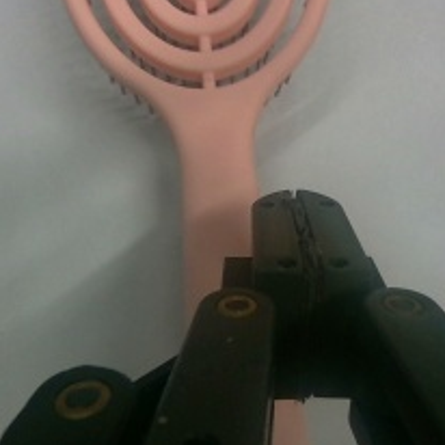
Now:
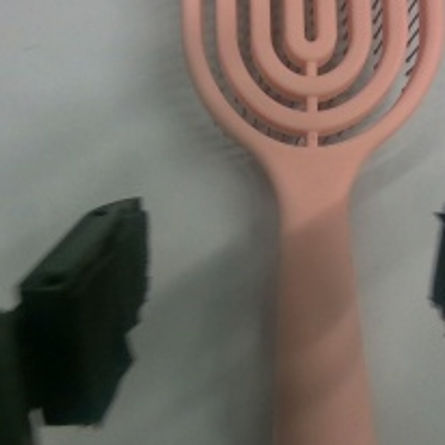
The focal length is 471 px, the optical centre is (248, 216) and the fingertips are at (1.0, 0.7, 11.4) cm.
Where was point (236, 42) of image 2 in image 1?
out of view
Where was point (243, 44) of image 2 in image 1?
out of view
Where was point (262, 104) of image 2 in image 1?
[152, 46]
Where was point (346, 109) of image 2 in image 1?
[241, 45]
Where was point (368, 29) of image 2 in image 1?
out of view
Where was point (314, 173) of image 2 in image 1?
[212, 114]
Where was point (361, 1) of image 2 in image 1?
out of view
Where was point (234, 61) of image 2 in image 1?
[118, 3]
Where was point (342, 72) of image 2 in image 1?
[234, 7]
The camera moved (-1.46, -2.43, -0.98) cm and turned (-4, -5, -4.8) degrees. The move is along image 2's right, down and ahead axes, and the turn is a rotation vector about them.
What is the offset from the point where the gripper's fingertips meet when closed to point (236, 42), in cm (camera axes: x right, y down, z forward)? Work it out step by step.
In image 1: out of view, so can't triangulate
Depth by eye ~ 13.5 cm
Right of the camera = (x - centre x) * depth / focal length = (236 - 248) * 13.5 / 471 = -0.3 cm
Down from the camera = (y - centre y) * depth / focal length = (42 - 216) * 13.5 / 471 = -5.0 cm
From the fingertips = (right, down, depth) - fingertips = (-0.3, -5.0, 13.5) - (1.0, 0.7, 11.4) = (-1.3, -5.7, 2.1) cm
Between the fingers? no
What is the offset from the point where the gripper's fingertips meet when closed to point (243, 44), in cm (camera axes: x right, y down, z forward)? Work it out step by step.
In image 1: out of view, so can't triangulate
Depth by eye ~ 14.8 cm
Right of the camera = (x - centre x) * depth / focal length = (243 - 248) * 14.8 / 471 = -0.2 cm
Down from the camera = (y - centre y) * depth / focal length = (44 - 216) * 14.8 / 471 = -5.4 cm
From the fingertips = (right, down, depth) - fingertips = (-0.2, -5.4, 14.8) - (1.0, 0.7, 11.4) = (-1.2, -6.1, 3.4) cm
Between the fingers? no
